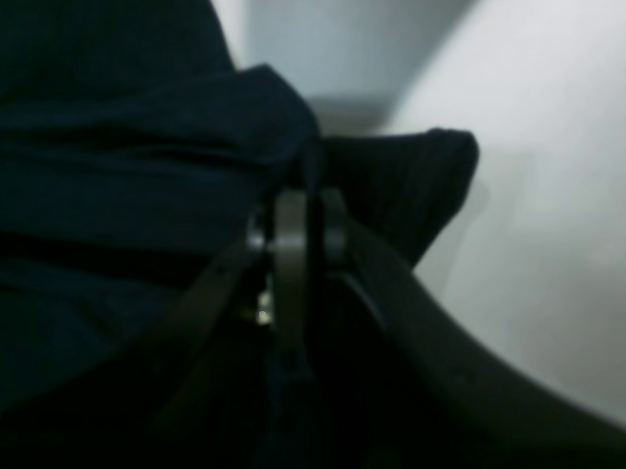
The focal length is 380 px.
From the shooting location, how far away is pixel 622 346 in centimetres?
14.8

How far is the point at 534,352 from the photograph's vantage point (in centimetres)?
15.8

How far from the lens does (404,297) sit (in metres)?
0.074

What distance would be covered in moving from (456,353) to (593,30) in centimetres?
15.0

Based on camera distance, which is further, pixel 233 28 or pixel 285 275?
pixel 233 28

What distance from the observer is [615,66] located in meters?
0.143

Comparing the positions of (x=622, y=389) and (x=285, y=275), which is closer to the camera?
(x=285, y=275)

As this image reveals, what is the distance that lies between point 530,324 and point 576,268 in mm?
29

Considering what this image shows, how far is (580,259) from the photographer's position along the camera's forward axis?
150 millimetres

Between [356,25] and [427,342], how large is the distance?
0.478 ft

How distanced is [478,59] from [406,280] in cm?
11.8

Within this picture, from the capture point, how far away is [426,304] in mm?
72

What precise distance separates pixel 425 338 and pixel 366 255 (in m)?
0.027

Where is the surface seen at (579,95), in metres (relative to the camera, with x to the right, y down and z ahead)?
(0.101, -0.053, 0.147)

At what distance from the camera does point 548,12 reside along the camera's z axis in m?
0.147

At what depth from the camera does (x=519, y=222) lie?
0.507 feet

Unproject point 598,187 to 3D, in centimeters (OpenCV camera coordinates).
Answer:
(10.9, -1.8, 14.7)

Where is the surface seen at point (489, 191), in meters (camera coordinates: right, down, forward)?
(0.072, -0.018, 0.156)

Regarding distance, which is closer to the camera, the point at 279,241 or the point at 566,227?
the point at 279,241

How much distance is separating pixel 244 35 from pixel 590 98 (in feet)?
0.470

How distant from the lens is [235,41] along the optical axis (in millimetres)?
170
